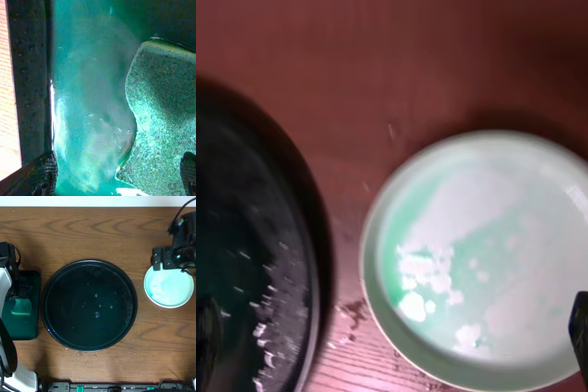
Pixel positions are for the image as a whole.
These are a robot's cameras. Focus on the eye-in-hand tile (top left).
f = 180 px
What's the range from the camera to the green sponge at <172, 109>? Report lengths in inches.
~4.5 inches
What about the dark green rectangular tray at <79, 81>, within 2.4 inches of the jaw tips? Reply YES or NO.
NO
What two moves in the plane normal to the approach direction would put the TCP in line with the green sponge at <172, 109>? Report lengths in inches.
1.4 inches right / 0.6 inches up
